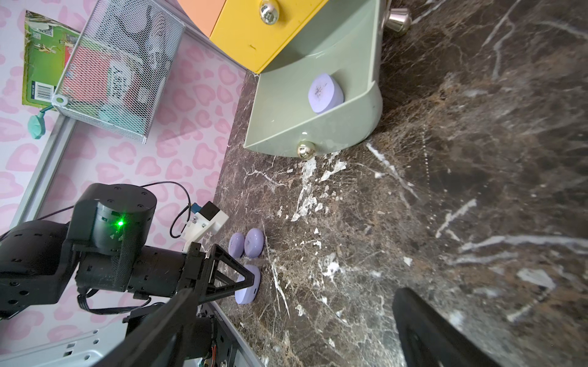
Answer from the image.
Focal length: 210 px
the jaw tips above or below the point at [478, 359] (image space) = above
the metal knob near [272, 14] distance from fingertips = 25.1 cm
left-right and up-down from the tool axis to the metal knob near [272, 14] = left 2.2 cm; up 14.1 cm
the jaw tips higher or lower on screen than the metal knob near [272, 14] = lower
